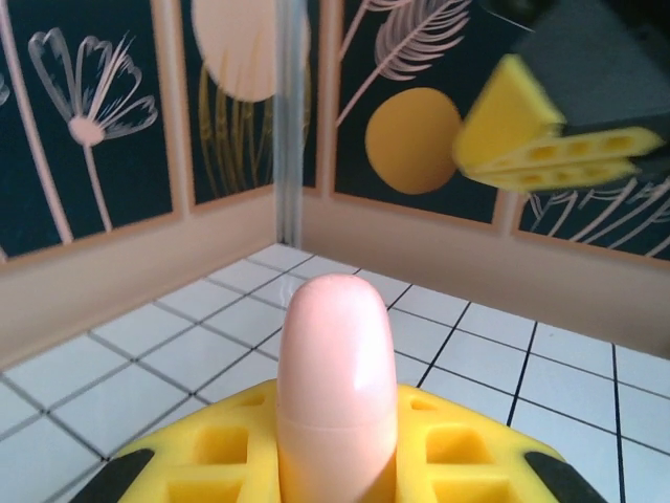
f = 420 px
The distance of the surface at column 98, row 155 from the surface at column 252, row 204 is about 31.9cm.
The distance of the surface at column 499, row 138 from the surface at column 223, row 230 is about 66.4cm.
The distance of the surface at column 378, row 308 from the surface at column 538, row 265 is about 67.7cm.
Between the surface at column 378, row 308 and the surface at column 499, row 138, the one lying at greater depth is the surface at column 499, row 138.
